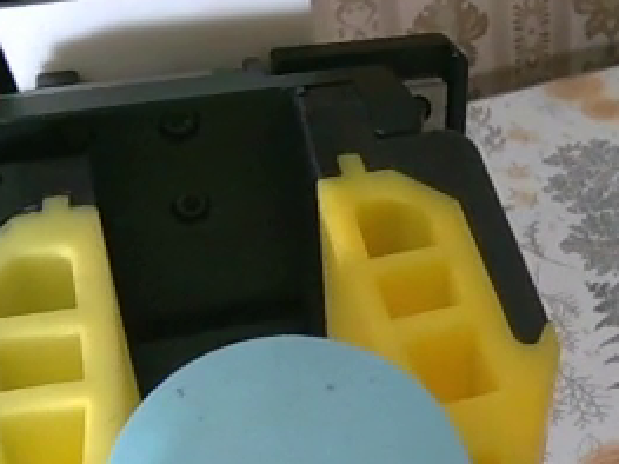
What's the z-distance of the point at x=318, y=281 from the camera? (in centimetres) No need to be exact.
That's 16 centimetres.

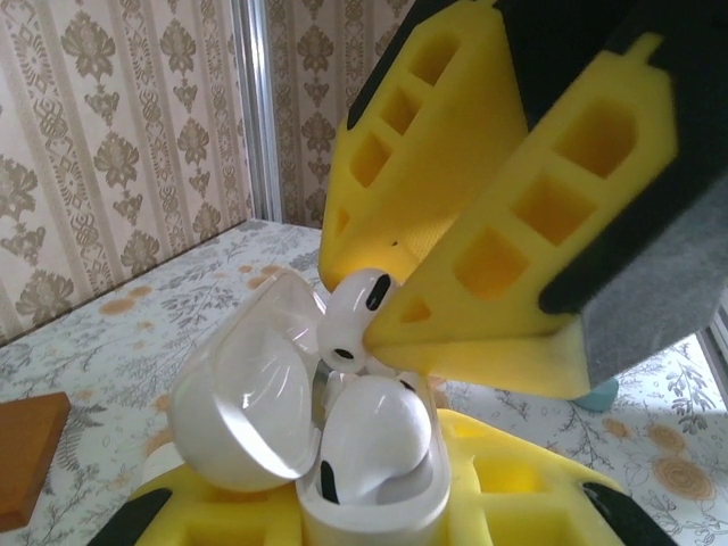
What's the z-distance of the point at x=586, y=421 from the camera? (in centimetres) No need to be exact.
That's 39 centimetres.

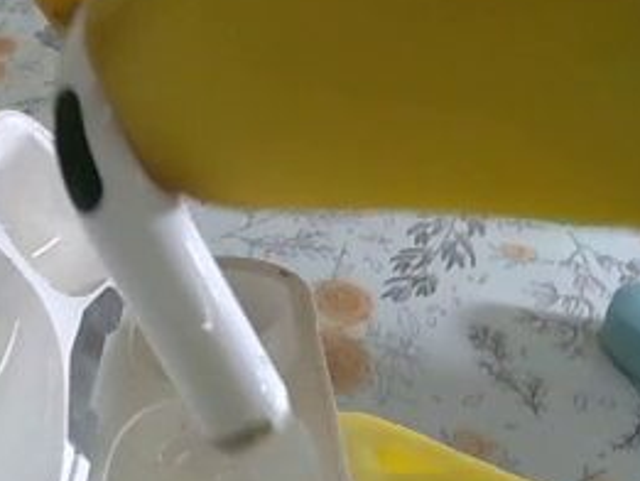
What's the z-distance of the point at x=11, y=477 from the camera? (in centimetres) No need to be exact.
That's 6 centimetres.

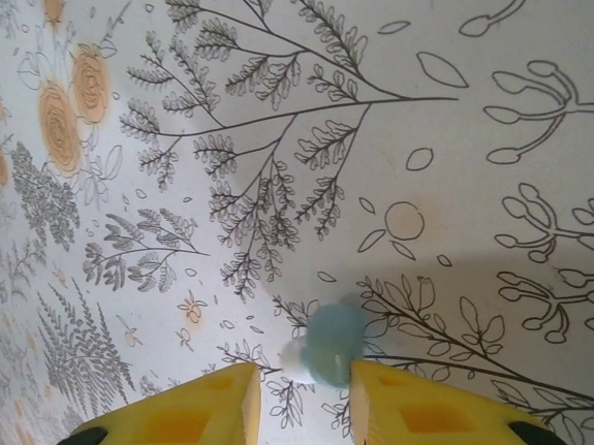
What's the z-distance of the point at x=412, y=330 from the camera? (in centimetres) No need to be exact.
That's 9 centimetres.

